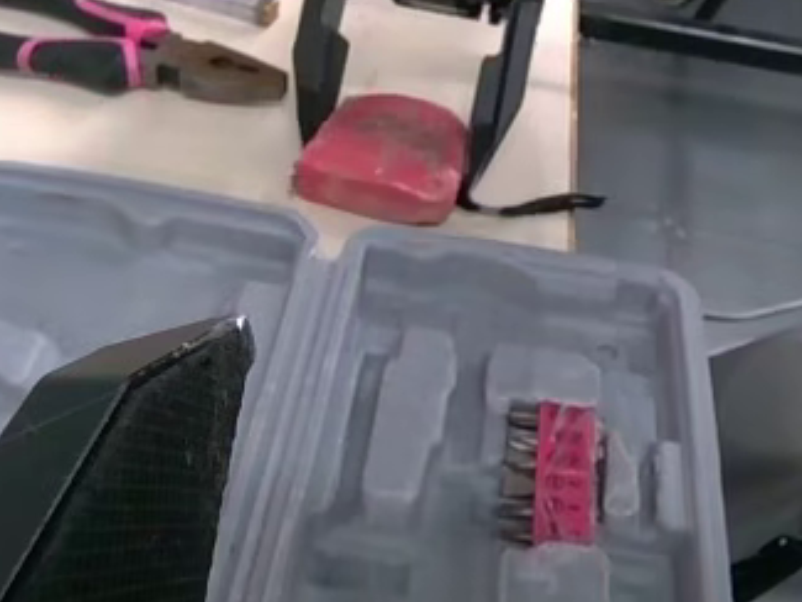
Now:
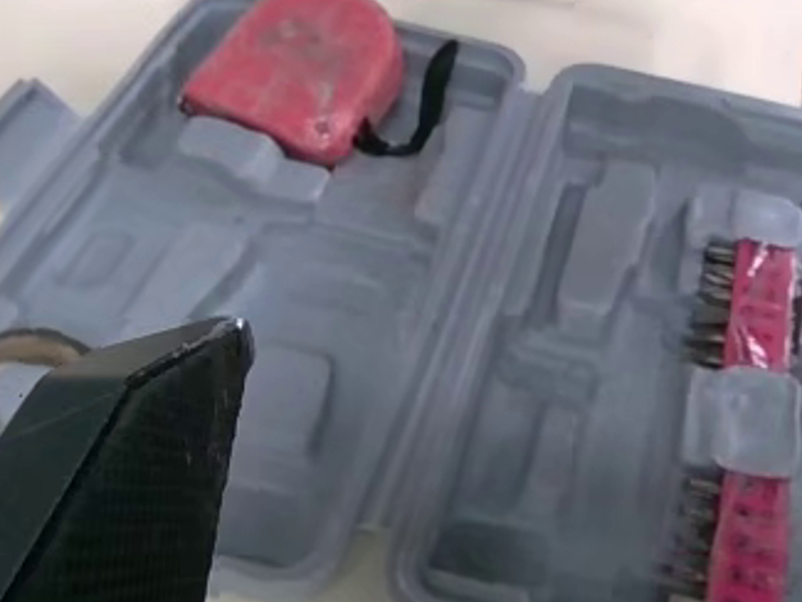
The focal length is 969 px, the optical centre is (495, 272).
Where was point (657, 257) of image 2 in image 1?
[460, 426]
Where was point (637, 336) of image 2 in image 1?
[445, 518]
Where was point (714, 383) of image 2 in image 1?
[524, 563]
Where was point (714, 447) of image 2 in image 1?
out of view
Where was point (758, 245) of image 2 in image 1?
[558, 407]
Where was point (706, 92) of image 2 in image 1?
[490, 244]
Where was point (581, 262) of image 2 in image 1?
[382, 445]
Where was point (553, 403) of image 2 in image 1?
out of view
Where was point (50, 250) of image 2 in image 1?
out of view
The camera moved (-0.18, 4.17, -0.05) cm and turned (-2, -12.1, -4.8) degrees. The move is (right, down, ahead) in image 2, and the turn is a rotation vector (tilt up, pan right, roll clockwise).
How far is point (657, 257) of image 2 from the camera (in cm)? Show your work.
Match in image 1: (460, 426)
Lens distortion: small
With the camera's turn undone = (460, 426) rotated by (2, 12.1, 4.8) degrees = (654, 398)
Parallax in y = 398 - 257 = 141 px
Pixels from centre = 398 - 272 = 126 px
Depth = (focal length × move down - pixels from centre × move ahead) / parallax = (969 × 4.17 - 126 × (-0.05)) / 141 = (4040.73 - (-6.3)) / 141 = 4047.03 / 141 = 28.7 cm
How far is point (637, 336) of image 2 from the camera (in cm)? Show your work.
Match in image 1: (445, 518)
Lens distortion: small
With the camera's turn undone = (445, 518) rotated by (2, 12.1, 4.8) degrees = (631, 488)
Parallax in y = 488 - 336 = 152 px
Pixels from centre = 488 - 272 = 216 px
Depth = (focal length × move down - pixels from centre × move ahead) / parallax = (969 × 4.17 - 216 × (-0.05)) / 152 = (4040.73 - (-10.8)) / 152 = 4051.53 / 152 = 26.7 cm
